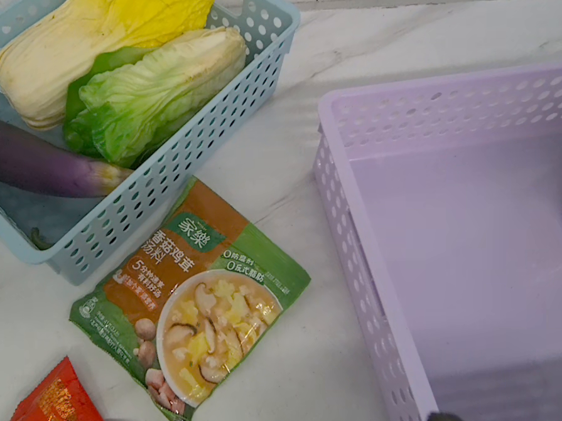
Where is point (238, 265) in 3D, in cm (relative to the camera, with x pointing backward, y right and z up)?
(-33.7, -3.5, -4.1)

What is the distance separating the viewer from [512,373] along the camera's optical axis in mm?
354

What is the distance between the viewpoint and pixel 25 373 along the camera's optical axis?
0.923ft

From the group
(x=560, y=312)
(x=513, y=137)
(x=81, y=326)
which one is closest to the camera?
(x=81, y=326)

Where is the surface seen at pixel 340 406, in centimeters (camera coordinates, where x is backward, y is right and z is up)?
(-32.0, 3.9, -13.1)

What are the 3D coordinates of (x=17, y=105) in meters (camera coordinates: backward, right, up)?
(-0.317, -0.221, 0.084)

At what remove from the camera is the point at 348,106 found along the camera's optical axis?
349 mm

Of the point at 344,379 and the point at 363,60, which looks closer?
the point at 344,379

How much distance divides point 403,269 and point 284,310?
10.6 cm

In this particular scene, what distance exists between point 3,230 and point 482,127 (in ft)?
1.322

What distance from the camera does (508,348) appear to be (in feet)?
1.187

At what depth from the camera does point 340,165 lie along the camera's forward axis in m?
0.311

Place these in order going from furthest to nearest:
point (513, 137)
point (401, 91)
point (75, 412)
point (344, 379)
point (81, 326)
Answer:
point (513, 137), point (401, 91), point (344, 379), point (81, 326), point (75, 412)

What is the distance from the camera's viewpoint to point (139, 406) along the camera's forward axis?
0.953 ft

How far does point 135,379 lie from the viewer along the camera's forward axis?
289mm

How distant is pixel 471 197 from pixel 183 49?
0.902 ft

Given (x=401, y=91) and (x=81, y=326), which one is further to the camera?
(x=401, y=91)

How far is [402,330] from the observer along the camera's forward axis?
0.266 metres

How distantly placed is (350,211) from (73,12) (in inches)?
10.87

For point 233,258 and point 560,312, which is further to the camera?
point 560,312

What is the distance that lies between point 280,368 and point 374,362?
6.7 cm

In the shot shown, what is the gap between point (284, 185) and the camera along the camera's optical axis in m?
0.391

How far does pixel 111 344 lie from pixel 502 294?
0.304 m
